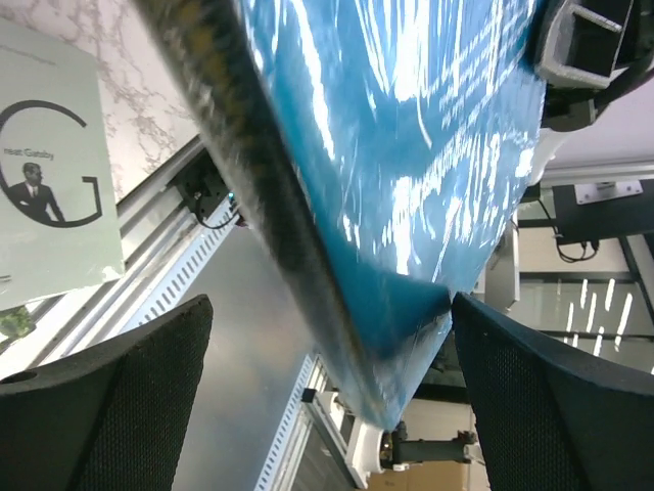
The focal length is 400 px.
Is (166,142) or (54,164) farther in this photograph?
(166,142)

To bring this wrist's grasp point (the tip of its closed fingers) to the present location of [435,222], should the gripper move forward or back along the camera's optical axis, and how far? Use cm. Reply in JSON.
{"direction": "back", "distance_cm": 2.5}

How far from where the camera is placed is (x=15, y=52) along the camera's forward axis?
1.016ft

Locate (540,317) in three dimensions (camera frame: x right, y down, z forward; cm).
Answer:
(220.7, 75.2, 423.8)

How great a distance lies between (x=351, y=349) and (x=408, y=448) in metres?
0.980

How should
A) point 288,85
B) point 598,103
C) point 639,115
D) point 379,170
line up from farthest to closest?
point 639,115, point 598,103, point 379,170, point 288,85

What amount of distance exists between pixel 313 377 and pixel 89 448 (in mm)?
788

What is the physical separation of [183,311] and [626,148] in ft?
2.747

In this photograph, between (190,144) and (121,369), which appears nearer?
(121,369)

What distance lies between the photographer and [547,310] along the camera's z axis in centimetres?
425.1

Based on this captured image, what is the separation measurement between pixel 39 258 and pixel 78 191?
6.9 centimetres

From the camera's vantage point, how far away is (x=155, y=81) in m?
0.468

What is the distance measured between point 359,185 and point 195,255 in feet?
1.539

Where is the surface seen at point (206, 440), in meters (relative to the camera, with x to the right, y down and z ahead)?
(-0.168, 0.257, 0.529)

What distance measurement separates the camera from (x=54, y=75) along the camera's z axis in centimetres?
34.0

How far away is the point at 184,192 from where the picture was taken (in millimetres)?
496

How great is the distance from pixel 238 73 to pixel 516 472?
10.3 centimetres

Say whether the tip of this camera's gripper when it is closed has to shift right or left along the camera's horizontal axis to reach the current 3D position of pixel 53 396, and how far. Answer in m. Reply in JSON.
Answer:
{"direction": "left", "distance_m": 0.044}

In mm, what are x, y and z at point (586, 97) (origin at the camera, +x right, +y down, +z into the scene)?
(187, -110, 293)

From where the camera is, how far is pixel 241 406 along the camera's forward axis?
1.969ft

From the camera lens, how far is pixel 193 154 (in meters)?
0.521

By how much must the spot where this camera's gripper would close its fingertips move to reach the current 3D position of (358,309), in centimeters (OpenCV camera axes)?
(0.8, -0.3, -5.0)

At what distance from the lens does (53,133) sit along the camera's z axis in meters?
0.333

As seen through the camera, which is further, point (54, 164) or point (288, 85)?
point (54, 164)

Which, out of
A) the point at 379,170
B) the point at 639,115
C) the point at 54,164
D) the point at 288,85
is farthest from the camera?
the point at 639,115

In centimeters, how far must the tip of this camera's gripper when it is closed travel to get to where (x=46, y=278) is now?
28.5

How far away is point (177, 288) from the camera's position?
0.490 m
